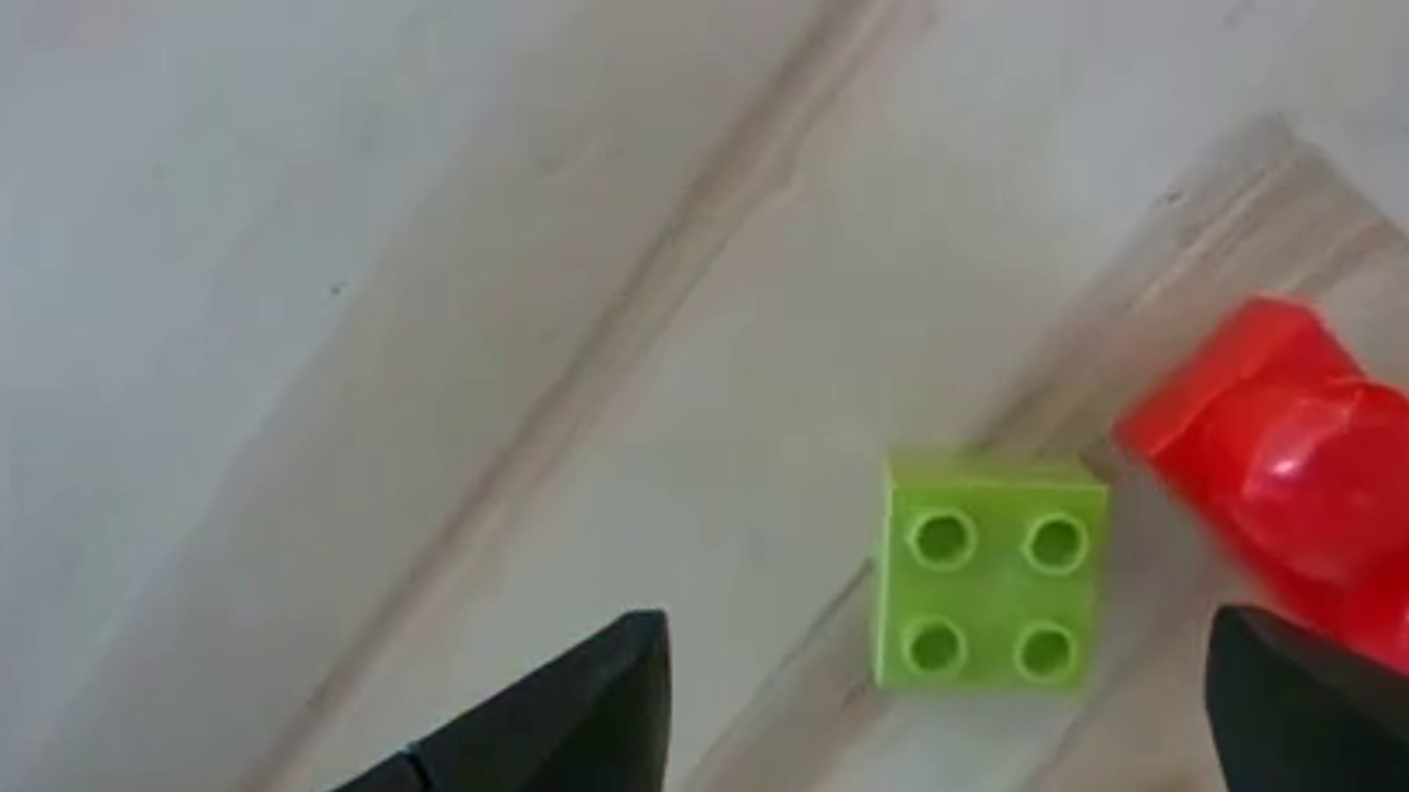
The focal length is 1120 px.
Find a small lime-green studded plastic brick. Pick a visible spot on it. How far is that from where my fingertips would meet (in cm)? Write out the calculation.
Where the fingertips would meet: at (950, 653), depth: about 11.0 cm
Small lime-green studded plastic brick: at (993, 528), depth: about 16.1 cm
Forward = object depth - fingertip depth = 16.1 - 11.0 = 5.1 cm
Right of the fingertips: about 1.1 cm
Down from the fingertips: about -0.9 cm
Straight-line distance = sqrt(forward^2 + right^2 + down^2) = sqrt(5.1^2 + 1.1^2 + (-0.9)^2) = 5.3 cm
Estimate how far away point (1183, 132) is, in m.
0.167
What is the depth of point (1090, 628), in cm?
16.4
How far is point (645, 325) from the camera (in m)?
0.170
